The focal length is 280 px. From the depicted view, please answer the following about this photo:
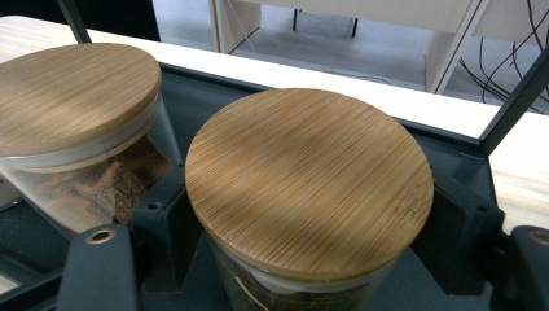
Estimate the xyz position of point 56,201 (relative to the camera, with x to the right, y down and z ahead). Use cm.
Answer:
(-8.1, 1.7, 10.4)

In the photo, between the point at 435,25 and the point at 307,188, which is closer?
the point at 307,188

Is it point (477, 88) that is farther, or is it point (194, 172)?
point (477, 88)

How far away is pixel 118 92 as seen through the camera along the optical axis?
0.10 metres

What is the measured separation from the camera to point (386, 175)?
6.5 cm

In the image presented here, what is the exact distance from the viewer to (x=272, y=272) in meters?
0.05

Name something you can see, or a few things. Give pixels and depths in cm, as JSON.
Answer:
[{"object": "bamboo lid", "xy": [310, 178], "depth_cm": 6.3}]

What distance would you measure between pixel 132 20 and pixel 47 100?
116.2 cm

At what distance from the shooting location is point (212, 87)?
260 millimetres

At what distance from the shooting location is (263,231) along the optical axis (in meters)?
0.05

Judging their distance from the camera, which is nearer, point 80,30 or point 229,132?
point 229,132

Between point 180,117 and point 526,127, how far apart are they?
306mm

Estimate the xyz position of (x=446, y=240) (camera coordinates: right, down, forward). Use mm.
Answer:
(43, 21, 70)

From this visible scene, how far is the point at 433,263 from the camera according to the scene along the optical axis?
0.246 feet

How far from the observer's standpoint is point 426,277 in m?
0.14

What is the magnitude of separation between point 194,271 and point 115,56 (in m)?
0.11

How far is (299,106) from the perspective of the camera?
0.270 ft

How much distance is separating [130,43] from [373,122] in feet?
1.21
